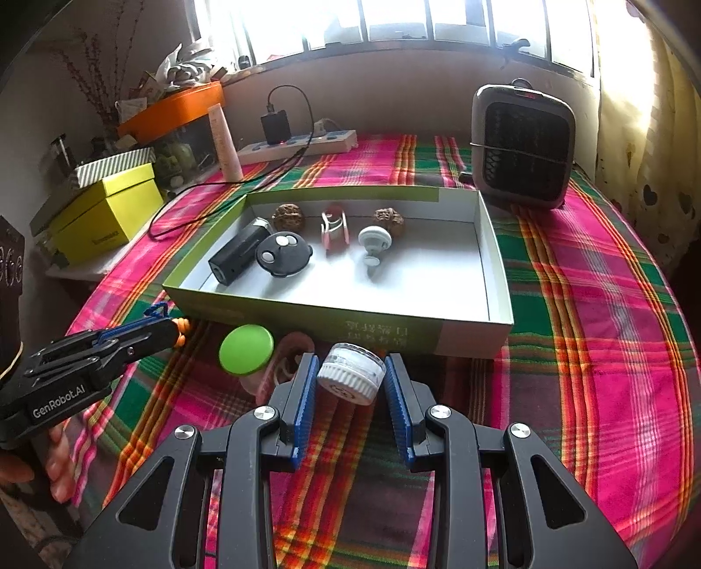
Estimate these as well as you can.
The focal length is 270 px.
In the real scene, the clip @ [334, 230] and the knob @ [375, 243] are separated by 4.2 centimeters, point to point.
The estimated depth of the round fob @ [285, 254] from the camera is 20.7 centimeters.
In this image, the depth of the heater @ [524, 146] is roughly 19.7 centimeters.
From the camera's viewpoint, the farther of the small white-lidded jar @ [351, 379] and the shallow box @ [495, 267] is the shallow box.
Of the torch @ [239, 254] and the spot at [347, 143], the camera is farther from the spot at [347, 143].
